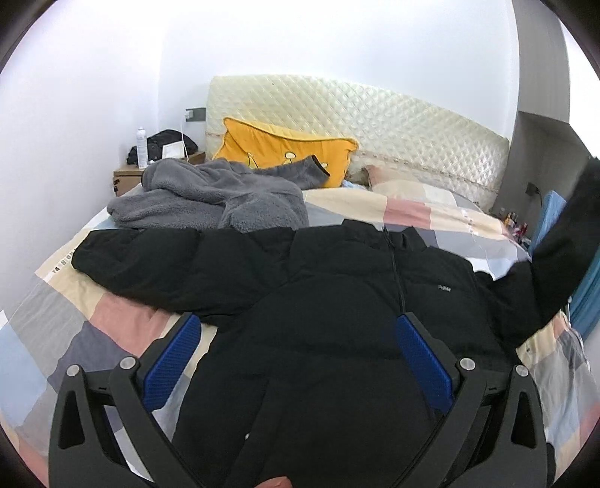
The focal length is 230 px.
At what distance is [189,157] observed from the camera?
3.736 ft

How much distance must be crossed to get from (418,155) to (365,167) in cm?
29.2

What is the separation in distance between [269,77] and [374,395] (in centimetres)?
124.3

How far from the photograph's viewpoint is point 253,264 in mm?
384

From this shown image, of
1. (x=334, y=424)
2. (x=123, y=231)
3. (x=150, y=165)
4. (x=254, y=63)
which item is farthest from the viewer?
(x=254, y=63)

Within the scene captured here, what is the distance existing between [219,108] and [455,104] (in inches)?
50.48

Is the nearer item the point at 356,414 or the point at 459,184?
the point at 356,414

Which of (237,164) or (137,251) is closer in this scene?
(137,251)

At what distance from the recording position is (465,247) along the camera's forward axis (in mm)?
595

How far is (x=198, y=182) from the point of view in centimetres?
60.2

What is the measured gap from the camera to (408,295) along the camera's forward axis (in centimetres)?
36.7

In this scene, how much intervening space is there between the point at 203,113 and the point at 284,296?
4.232 feet

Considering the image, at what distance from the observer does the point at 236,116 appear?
1.014m

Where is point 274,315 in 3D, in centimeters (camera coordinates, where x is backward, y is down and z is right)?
(-31.7, 9.7, -3.2)

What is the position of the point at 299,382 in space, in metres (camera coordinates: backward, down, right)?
(-0.234, 0.156, 0.003)

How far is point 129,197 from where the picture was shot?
1.742 ft

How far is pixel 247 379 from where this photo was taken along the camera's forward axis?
0.764ft

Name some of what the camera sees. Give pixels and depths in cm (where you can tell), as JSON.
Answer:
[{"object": "yellow pillow", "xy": [285, 150], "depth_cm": 95.6}, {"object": "quilted headboard", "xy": [375, 124], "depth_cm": 95.3}, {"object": "bed", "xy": [75, 312]}, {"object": "grey fleece", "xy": [210, 199], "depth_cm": 56.3}]
